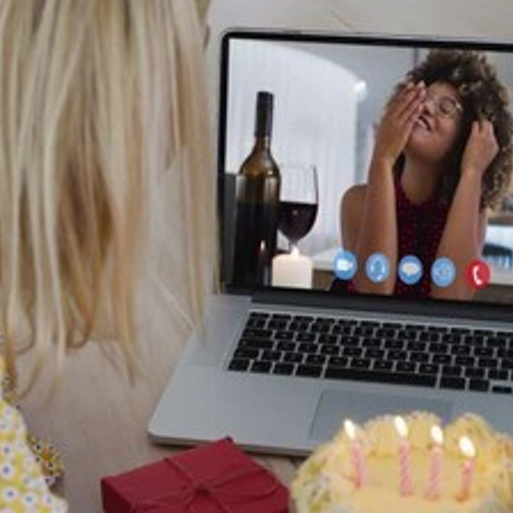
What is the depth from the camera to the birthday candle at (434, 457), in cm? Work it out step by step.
Edges: (437, 425), (432, 499)
Physical size parallel to the image plane ≈ 4.2 cm
Size in the image = √((437 - 432)² + (499 - 425)²) = 74 px
Focal length ≈ 1220 px
Depth = focal length × physical size / size in the image = 1220 × 4.2 / 74 = 69.2 cm
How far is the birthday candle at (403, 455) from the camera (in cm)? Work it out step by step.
Edges: (400, 415), (407, 495)
Physical size parallel to the image plane ≈ 4.6 cm
Size in the image = √((407 - 400)² + (495 - 415)²) = 80 px
Depth = focal length × physical size / size in the image = 1220 × 4.6 / 80 = 70.2 cm
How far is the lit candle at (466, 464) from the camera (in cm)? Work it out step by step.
Edges: (466, 436), (465, 500)
Physical size parallel to the image plane ≈ 3.6 cm
Size in the image = √((466 - 465)² + (500 - 436)²) = 64 px
Depth = focal length × physical size / size in the image = 1220 × 3.6 / 64 = 68.6 cm
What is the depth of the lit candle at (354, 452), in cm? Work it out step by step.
Edges: (347, 419), (362, 485)
Physical size parallel to the image plane ≈ 3.9 cm
Size in the image = √((362 - 347)² + (485 - 419)²) = 68 px
Depth = focal length × physical size / size in the image = 1220 × 3.9 / 68 = 70.0 cm
